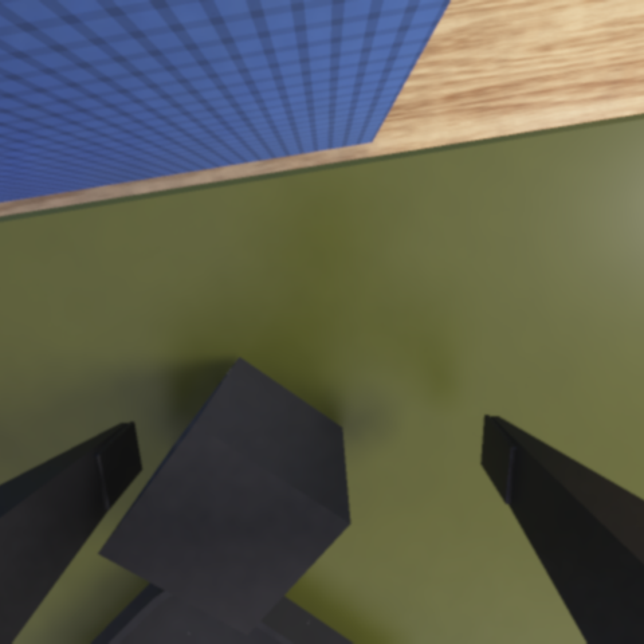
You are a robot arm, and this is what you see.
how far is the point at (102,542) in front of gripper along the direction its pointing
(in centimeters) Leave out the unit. 1.5
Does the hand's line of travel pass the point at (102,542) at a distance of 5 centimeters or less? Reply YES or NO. NO
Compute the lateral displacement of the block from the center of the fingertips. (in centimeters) left 1.4
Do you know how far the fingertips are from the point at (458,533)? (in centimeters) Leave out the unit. 7.8
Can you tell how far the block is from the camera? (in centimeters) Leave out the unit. 8.7
